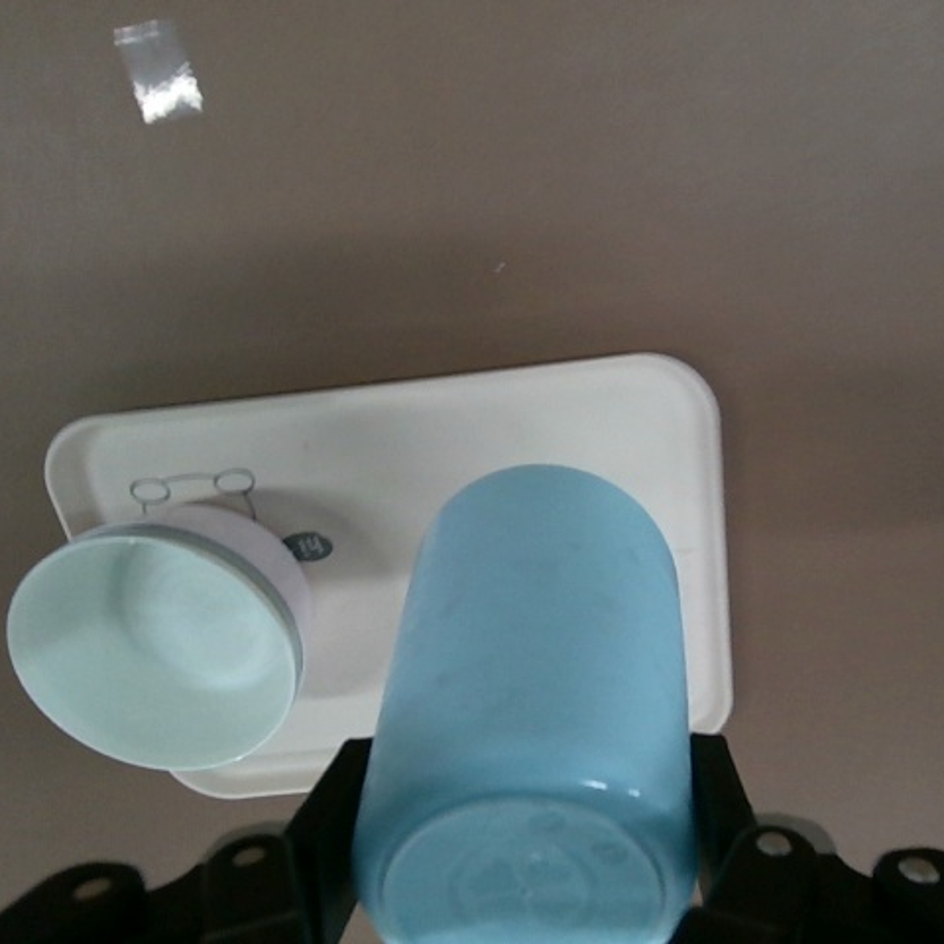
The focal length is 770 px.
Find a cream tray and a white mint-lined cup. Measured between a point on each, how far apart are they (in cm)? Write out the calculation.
Cream tray: at (598, 406), depth ≈ 34.4 cm
White mint-lined cup: at (156, 649), depth ≈ 37.1 cm
Offset in the image plane ≈ 24.6 cm
Depth offset = 37.1 − 34.4 = 2.7 cm
Total distance = √(offset in the image plane² + depth offset²) = √(24.6² + 2.7²) = 24.7 cm
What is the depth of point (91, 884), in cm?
10.3
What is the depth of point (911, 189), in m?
0.312
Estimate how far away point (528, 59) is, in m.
0.292
